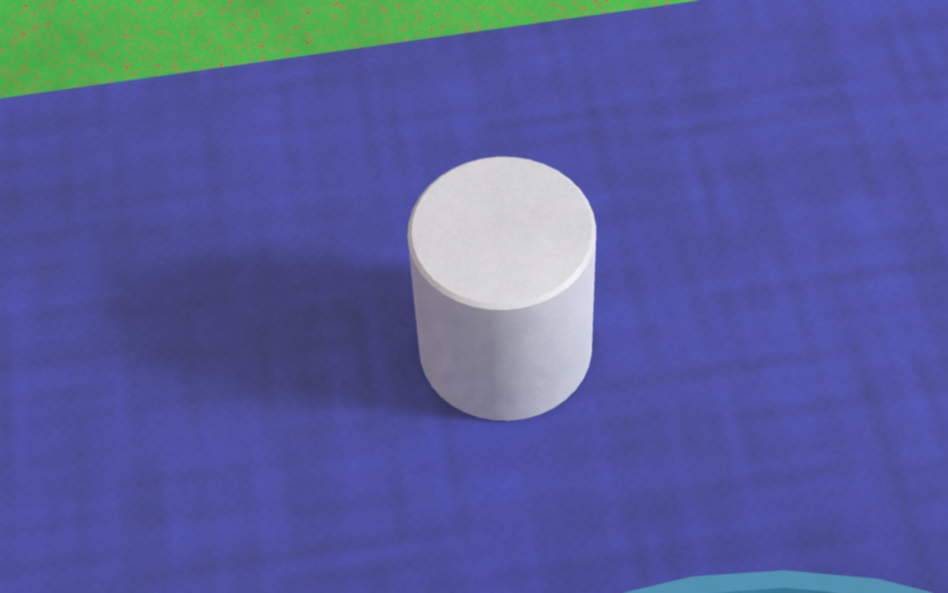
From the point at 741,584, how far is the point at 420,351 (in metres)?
0.094

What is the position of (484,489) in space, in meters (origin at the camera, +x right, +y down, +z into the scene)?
(0.002, 0.036, 0.362)

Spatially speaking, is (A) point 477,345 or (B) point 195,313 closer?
(A) point 477,345

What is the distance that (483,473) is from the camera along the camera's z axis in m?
0.364

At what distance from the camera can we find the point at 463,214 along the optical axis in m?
0.348

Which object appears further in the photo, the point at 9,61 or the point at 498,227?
the point at 9,61

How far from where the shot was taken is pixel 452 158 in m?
0.406

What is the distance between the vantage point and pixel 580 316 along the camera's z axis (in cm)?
35.3

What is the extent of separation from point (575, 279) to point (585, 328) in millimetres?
22

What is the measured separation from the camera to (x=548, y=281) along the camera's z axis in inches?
13.37

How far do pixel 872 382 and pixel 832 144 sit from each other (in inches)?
2.31

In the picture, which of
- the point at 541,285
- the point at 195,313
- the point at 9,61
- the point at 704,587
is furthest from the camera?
the point at 9,61

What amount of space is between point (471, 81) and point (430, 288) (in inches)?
3.48

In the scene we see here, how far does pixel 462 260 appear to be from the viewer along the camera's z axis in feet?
1.124

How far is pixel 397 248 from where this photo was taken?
39.4cm

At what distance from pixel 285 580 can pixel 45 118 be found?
124mm

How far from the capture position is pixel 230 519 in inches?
14.19

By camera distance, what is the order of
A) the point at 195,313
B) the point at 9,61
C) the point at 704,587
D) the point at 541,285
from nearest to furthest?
the point at 704,587 → the point at 541,285 → the point at 195,313 → the point at 9,61

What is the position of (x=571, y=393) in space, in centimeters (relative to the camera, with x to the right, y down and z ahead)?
(1.9, 1.9, 37.2)

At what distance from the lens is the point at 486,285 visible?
34.0 centimetres

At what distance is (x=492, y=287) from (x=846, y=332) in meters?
0.081

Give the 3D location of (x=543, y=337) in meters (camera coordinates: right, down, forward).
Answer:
(0.013, 0.007, 0.348)

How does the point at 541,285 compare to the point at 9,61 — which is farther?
the point at 9,61
